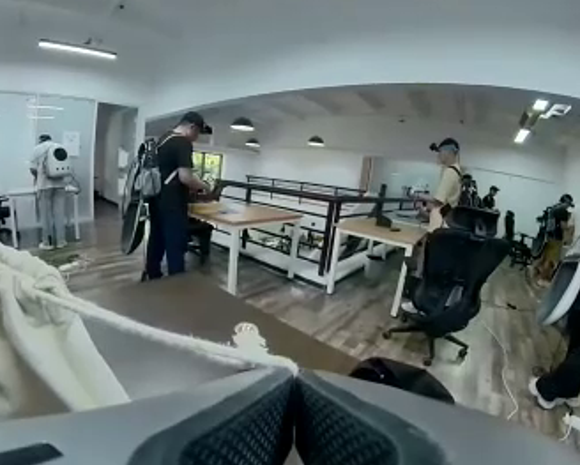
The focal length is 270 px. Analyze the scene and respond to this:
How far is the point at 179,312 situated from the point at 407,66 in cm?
253.3

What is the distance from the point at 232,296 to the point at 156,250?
1689 mm

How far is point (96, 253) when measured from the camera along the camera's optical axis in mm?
2934

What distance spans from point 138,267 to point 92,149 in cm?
324.7

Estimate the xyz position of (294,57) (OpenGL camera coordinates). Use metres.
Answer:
(0.037, 1.970, -2.700)

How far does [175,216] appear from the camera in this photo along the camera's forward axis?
201.4 cm

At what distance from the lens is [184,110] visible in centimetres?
408.6

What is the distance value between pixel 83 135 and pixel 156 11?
8.336 feet

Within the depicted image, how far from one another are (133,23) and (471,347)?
6.152 m

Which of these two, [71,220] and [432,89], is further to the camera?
[71,220]

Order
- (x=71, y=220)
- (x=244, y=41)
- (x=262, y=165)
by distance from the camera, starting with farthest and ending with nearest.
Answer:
1. (x=262, y=165)
2. (x=71, y=220)
3. (x=244, y=41)

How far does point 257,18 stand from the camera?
2.915m

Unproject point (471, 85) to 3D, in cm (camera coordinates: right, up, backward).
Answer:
(145.9, 120.6, -175.1)

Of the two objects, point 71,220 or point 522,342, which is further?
point 71,220

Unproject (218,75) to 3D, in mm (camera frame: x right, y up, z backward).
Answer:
(-1040, 2262, -3478)

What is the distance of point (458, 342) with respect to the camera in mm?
1759

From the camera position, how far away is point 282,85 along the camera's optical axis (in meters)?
2.850

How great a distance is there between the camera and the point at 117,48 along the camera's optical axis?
383.1 cm

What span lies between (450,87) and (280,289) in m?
2.467

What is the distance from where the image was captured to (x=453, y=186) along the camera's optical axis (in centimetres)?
220.1

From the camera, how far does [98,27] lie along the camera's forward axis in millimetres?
3243

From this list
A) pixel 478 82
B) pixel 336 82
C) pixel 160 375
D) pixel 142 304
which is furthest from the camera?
pixel 336 82

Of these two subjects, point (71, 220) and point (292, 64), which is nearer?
point (292, 64)
